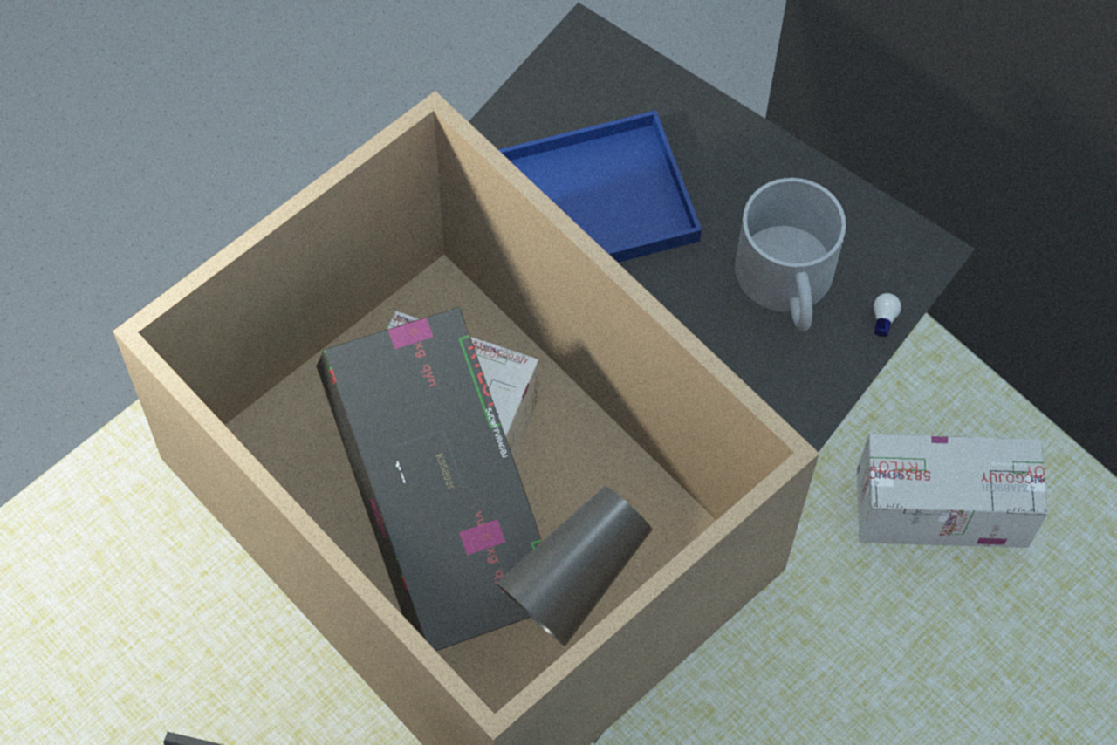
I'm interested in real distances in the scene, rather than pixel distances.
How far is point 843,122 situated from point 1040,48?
0.372 meters

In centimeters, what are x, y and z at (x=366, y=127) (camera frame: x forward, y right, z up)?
(261.2, -23.2, 29.6)

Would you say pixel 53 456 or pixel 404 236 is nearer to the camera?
pixel 404 236

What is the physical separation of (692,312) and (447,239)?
0.690 feet

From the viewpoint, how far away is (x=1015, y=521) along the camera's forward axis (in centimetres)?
164.0

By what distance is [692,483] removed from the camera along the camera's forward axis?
1.681 m

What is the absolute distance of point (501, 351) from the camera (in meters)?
1.673

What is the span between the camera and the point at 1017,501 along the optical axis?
1.629 metres

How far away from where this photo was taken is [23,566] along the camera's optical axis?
1672 mm

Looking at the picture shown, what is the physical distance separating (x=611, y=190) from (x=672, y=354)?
1.046 feet

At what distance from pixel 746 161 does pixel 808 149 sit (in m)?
0.055

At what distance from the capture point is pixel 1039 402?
2330mm

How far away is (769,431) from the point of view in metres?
1.492

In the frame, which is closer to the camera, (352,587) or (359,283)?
(352,587)

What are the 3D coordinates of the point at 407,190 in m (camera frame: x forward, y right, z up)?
(1.663, -0.117, 0.140)

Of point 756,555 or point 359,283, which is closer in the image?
point 756,555

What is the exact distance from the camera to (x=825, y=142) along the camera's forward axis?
2319 millimetres
